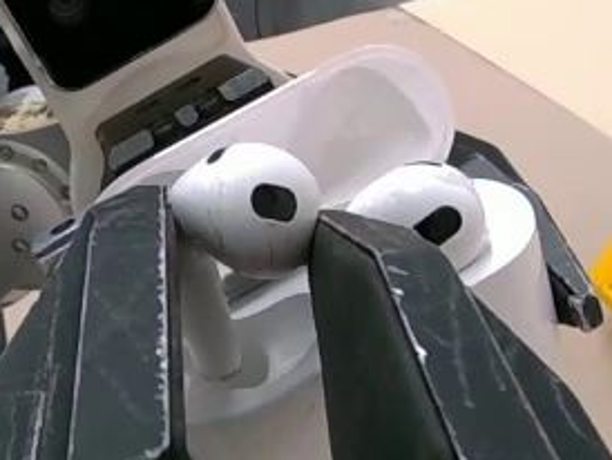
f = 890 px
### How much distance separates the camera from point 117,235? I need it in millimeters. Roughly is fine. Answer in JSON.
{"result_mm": 82}

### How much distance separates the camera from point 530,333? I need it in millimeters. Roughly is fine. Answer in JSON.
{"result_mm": 122}

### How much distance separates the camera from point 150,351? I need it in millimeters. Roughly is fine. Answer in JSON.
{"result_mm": 66}

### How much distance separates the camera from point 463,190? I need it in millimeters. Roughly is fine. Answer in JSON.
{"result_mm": 115}

